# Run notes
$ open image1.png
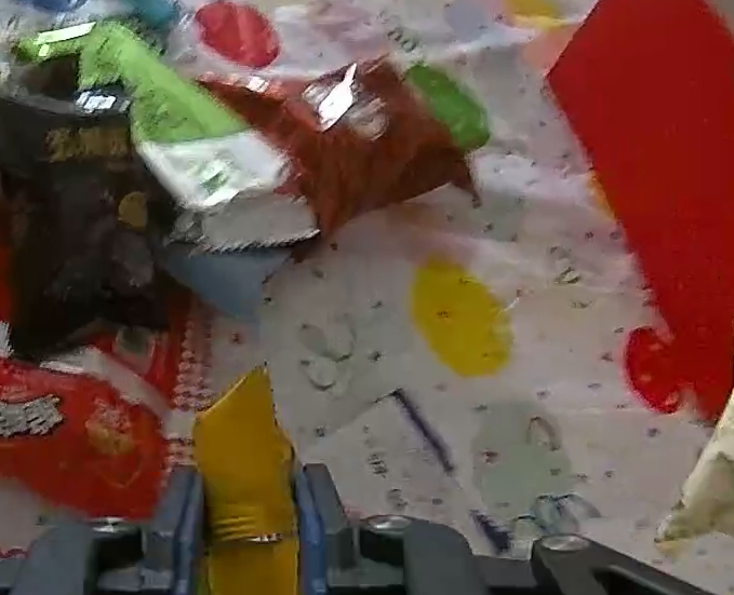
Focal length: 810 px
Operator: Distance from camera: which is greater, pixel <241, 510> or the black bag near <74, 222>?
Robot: the black bag near <74, 222>
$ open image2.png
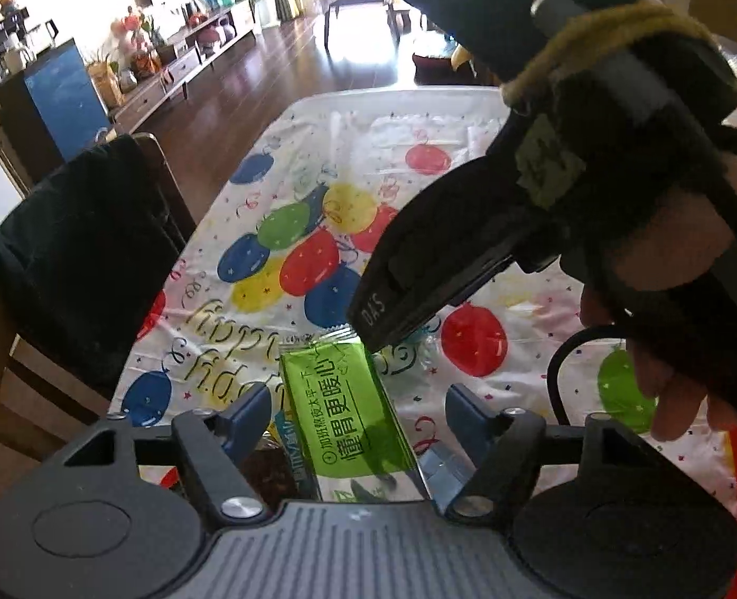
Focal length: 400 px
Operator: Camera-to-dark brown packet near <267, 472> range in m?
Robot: 0.138 m
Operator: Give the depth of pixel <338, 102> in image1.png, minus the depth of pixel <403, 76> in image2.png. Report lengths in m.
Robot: -2.003 m
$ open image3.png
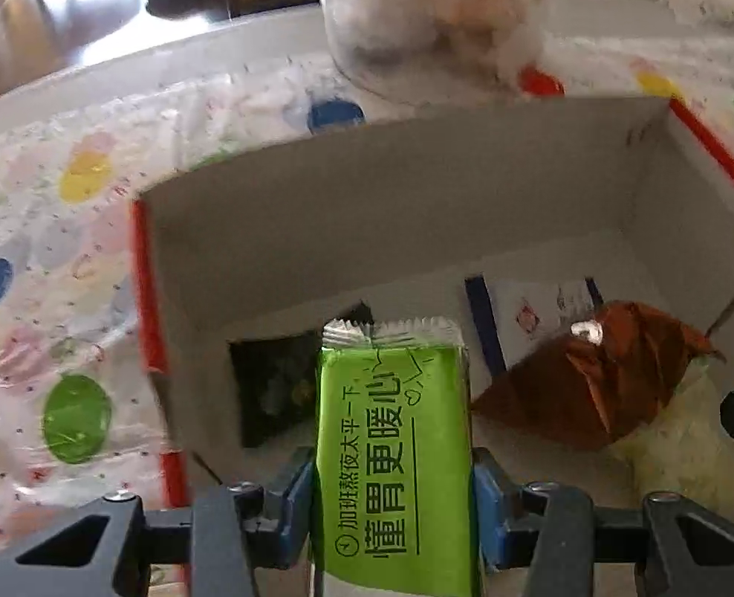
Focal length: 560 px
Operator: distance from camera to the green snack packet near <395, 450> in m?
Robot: 0.137 m
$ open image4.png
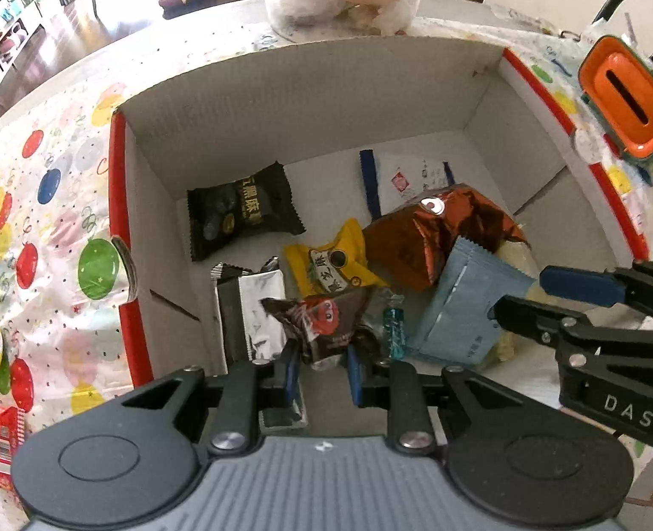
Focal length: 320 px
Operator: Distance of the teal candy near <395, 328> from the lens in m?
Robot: 0.197 m
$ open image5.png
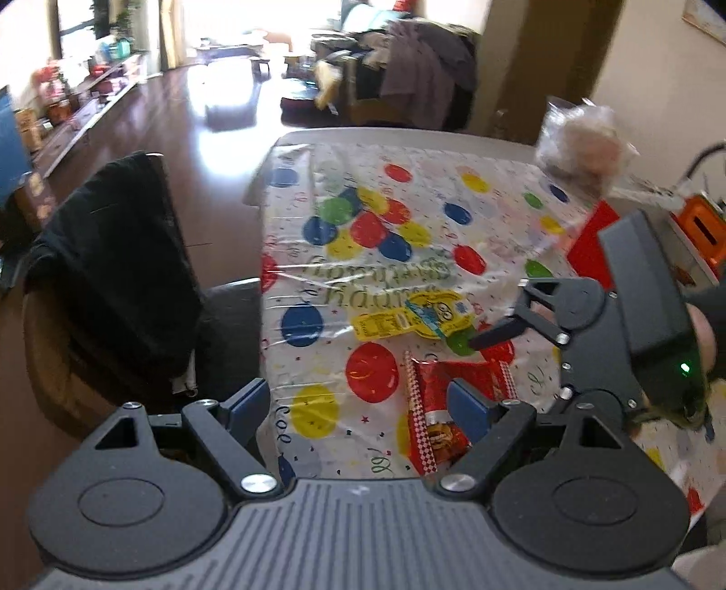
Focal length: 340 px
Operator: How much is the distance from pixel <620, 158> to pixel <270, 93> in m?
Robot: 3.061 m
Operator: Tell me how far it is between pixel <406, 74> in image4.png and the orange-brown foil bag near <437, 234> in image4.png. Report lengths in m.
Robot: 0.121 m
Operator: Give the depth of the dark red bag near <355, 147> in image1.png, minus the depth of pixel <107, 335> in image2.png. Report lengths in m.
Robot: -0.157 m
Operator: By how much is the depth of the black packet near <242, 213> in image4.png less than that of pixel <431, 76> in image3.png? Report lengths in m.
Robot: 0.220 m
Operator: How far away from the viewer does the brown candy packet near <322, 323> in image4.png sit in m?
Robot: 0.141 m
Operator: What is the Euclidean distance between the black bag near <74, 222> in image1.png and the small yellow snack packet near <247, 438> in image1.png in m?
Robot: 0.099 m
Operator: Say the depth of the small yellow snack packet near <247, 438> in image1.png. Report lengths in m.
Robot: 0.136 m
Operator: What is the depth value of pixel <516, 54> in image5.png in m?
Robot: 1.665 m
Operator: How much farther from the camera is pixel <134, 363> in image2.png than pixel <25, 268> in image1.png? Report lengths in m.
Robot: 0.036 m
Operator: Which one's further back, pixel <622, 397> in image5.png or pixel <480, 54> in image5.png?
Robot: pixel <480, 54> in image5.png
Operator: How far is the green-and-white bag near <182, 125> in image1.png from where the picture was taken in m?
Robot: 0.252 m
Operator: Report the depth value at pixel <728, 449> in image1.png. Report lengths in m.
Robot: 0.211 m
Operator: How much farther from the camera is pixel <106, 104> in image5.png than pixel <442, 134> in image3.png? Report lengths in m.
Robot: 1.799 m
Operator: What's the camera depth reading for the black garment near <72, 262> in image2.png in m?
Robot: 0.378 m
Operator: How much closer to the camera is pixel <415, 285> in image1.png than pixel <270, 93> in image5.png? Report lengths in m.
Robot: 2.350 m
